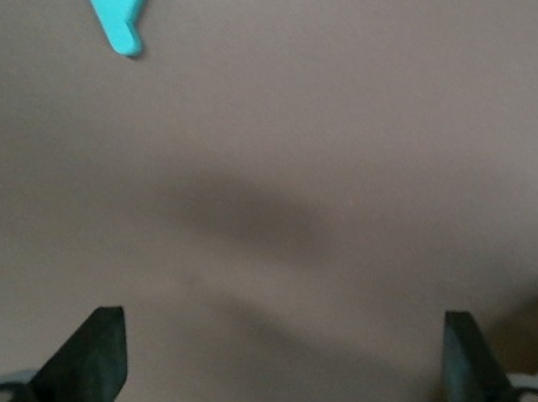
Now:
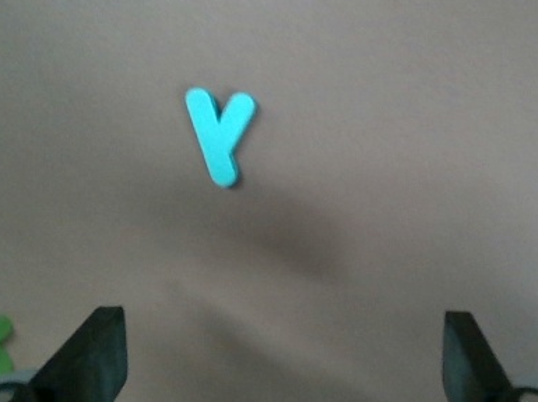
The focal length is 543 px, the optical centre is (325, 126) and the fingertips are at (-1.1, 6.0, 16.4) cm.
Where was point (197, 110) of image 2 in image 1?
out of view
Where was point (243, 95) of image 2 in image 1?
out of view
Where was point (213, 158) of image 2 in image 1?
[111, 27]
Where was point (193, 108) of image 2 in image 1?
out of view
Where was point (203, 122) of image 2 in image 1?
out of view
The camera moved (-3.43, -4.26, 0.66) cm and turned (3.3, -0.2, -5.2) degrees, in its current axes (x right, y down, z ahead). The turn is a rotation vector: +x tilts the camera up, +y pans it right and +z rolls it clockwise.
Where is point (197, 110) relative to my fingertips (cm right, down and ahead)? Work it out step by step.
Same point in image 1: out of view, so can't triangulate
Depth by eye ≈ 18.8 cm
Right of the camera = (x − centre x) × depth ÷ focal length = (197 − 325) × 18.8 ÷ 543 = -4.4 cm
Down from the camera = (y − centre y) × depth ÷ focal length = (110 − 126) × 18.8 ÷ 543 = -0.6 cm
Offset = (right, down, depth) − fingertips = (-4.4, -0.6, 18.8) − (-1.1, 6.0, 16.4) = (-3.3, -6.6, 2.4) cm
If I closed now, would that point be between the fingertips? no
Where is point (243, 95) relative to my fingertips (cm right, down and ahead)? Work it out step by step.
Same point in image 1: out of view, so can't triangulate
Depth by eye ≈ 18.7 cm
Right of the camera = (x − centre x) × depth ÷ focal length = (243 − 325) × 18.7 ÷ 543 = -2.8 cm
Down from the camera = (y − centre y) × depth ÷ focal length = (95 − 126) × 18.7 ÷ 543 = -1.1 cm
Offset = (right, down, depth) − fingertips = (-2.8, -1.1, 18.7) − (-1.1, 6.0, 16.4) = (-1.7, -7.1, 2.3) cm
If I closed now, would that point be between the fingertips? no
